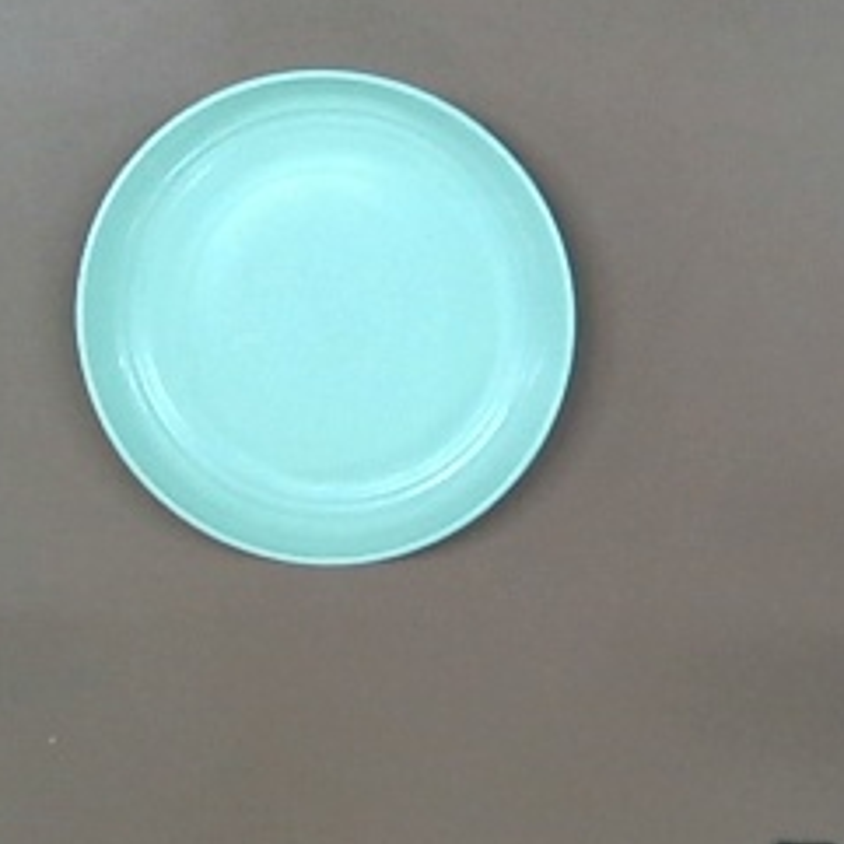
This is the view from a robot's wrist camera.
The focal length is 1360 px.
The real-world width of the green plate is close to 20 centimetres.
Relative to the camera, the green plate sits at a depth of 56 centimetres.
